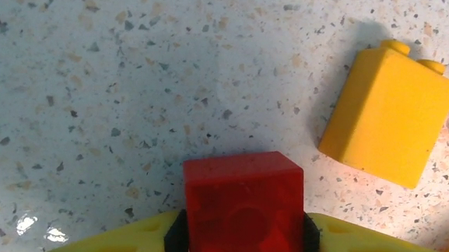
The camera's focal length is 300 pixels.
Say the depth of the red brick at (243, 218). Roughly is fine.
0.08 m.

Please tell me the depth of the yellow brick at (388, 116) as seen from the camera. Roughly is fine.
0.09 m.

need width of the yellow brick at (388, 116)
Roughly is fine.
0.03 m.

